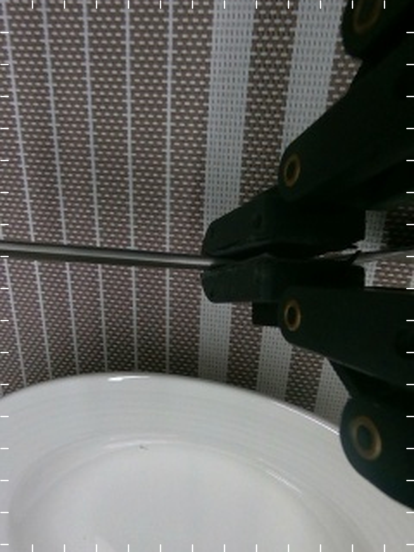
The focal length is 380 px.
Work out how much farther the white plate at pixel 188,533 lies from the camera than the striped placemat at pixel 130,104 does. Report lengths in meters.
Estimated 0.043m.
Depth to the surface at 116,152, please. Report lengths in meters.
Estimated at 0.123m.
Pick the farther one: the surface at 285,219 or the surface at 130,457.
The surface at 130,457 lies farther out.
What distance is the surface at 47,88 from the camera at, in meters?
Approximately 0.121m.
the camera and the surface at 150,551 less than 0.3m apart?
Yes
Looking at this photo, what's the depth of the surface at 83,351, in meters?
The surface at 83,351 sits about 0.149m away.
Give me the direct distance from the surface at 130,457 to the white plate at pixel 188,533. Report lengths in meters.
Roughly 0.048m in a straight line.
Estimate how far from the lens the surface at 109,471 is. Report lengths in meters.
Somewhere near 0.154m.
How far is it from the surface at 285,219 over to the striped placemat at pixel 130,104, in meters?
I'd say 0.072m.
